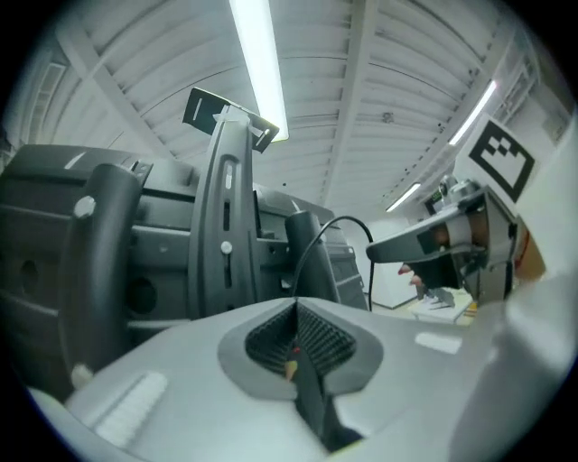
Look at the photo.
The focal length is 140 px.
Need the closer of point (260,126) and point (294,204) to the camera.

It's point (260,126).

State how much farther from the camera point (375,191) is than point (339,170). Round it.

Just about 41in.

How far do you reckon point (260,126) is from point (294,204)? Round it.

Estimated: 10in.

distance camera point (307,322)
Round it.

It's 4in away.

